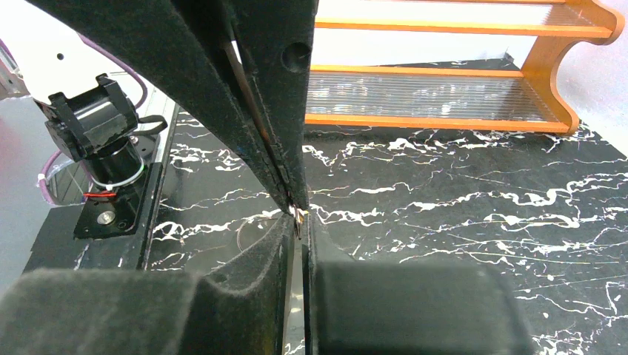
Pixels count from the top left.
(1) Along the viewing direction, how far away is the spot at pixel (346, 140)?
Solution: 0.51 m
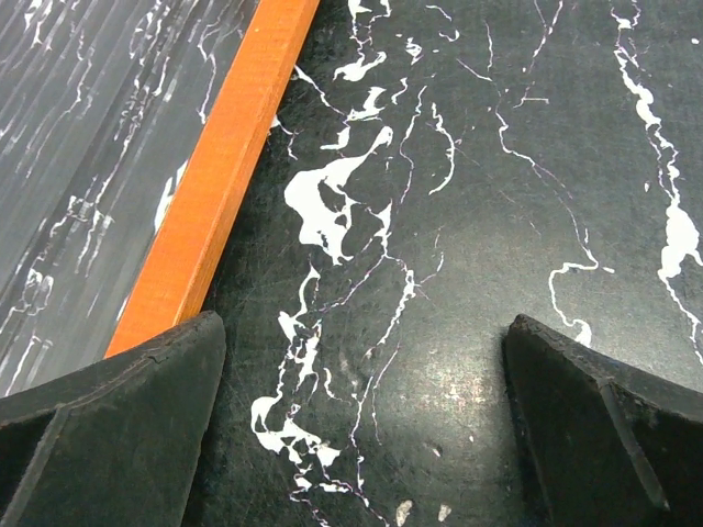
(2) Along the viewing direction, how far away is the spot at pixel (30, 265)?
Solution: 0.17 m
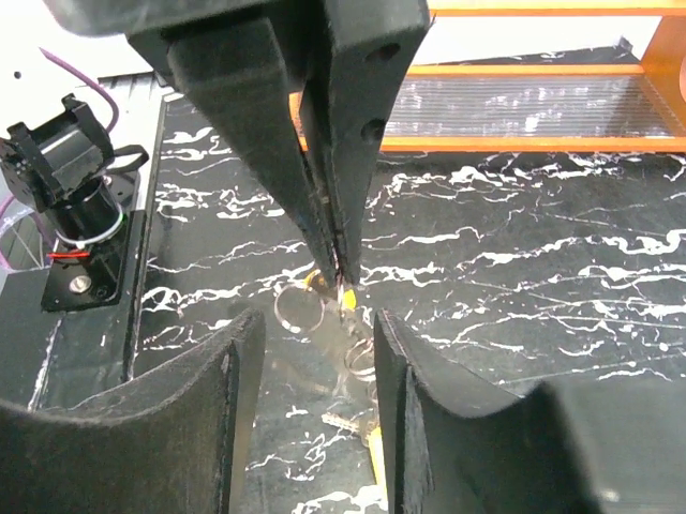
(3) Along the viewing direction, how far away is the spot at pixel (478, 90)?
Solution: 0.64 m
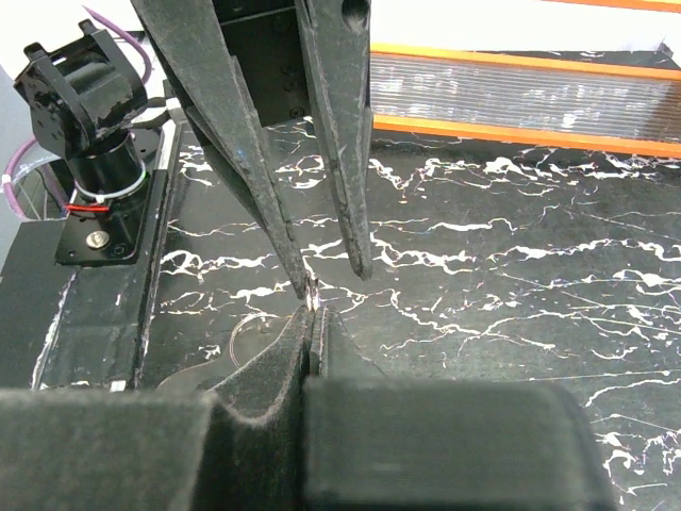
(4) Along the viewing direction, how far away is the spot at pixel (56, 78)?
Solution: 0.33 m
